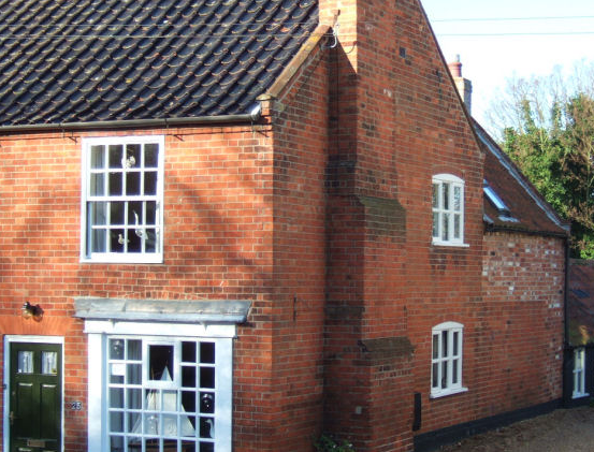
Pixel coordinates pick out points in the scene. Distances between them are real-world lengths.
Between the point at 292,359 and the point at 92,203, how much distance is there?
3.51 meters

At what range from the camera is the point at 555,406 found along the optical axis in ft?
74.2

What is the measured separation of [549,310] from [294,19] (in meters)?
9.77

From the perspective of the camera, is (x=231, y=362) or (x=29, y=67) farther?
(x=29, y=67)

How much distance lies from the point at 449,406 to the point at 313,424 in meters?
4.34

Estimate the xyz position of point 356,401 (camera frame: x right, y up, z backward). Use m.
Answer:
(0.81, -2.41, -14.43)

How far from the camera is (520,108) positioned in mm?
43333

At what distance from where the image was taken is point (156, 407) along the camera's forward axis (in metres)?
13.9

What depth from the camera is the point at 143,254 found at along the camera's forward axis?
551 inches

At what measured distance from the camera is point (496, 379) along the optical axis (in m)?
19.7

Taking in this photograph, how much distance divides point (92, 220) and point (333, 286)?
3.48 m

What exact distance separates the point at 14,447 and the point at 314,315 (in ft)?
15.3

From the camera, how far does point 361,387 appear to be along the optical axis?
14402mm

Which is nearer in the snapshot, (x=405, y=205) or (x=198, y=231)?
(x=198, y=231)

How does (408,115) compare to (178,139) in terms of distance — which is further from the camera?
(408,115)

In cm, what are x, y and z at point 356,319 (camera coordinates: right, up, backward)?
(82, -129, -1449)

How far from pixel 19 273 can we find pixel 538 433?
1027 centimetres

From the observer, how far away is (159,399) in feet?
45.5

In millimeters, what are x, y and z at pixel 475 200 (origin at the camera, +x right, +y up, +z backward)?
(3217, 467, -18950)

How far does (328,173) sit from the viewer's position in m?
14.8

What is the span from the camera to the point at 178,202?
13.8m
